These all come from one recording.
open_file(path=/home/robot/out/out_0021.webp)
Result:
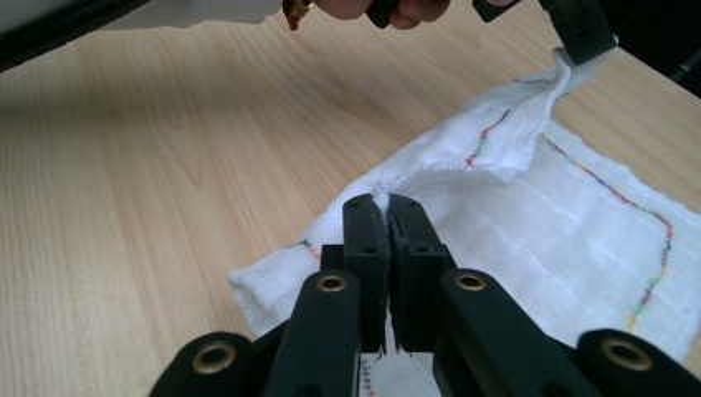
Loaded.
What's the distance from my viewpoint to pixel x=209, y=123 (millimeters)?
Estimated at 237 mm.

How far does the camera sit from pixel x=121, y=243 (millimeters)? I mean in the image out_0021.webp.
About 178 mm.

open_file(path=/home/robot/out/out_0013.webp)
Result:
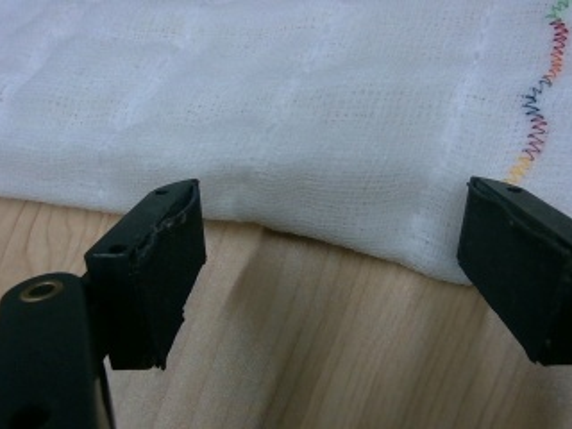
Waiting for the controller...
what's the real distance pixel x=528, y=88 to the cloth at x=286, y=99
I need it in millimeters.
Just about 66 mm.

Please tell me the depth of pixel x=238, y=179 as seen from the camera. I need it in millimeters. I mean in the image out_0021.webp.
213 mm from the camera.

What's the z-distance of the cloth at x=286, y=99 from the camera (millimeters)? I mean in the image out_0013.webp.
I'd estimate 112 mm.

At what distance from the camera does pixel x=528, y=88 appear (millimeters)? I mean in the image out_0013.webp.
Pixel x=528, y=88 sits about 101 mm away.

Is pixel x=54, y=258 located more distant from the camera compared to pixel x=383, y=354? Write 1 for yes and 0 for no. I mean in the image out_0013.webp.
1

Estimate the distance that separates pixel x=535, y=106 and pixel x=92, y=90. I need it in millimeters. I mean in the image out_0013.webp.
My estimate is 132 mm.

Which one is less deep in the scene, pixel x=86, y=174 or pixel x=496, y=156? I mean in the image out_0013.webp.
It looks like pixel x=496, y=156 is nearer.

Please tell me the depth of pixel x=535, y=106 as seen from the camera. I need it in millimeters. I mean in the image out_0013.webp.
It's roughly 98 mm from the lens.

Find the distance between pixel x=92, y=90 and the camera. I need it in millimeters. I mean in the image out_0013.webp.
127 mm or so.

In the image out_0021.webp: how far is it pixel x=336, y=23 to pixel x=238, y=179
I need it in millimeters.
Somewhere around 205 mm.

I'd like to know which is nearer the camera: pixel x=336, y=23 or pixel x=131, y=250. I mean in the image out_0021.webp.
Going with pixel x=131, y=250.

